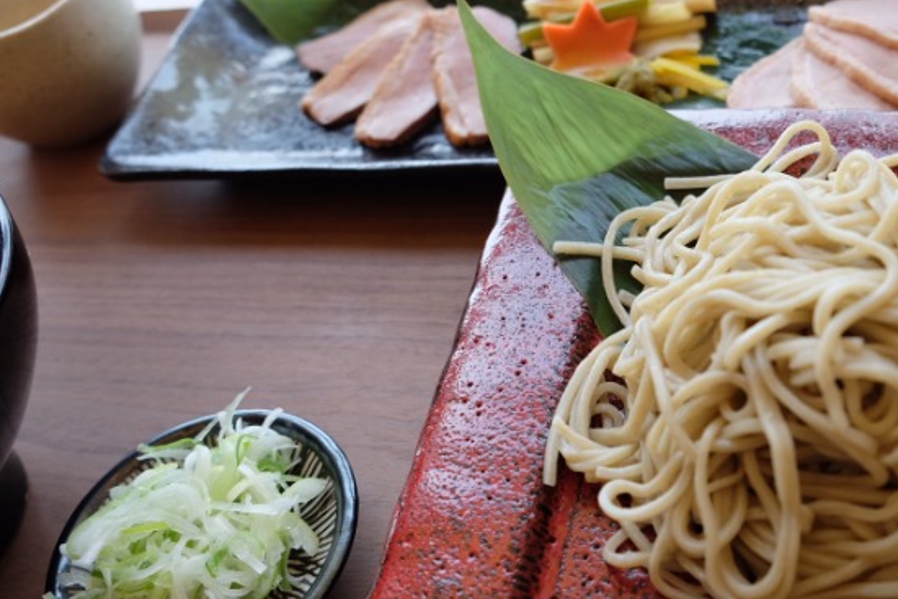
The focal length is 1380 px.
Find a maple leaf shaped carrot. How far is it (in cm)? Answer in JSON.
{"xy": [590, 39], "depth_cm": 46.8}
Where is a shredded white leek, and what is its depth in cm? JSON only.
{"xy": [190, 537], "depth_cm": 31.4}
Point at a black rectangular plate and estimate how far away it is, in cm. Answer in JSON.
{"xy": [763, 10], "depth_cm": 48.7}
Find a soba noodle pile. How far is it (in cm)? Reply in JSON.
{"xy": [874, 412], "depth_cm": 27.7}
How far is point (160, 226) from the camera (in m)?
0.45
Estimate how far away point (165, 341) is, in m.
0.41
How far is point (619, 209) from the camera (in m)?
0.34
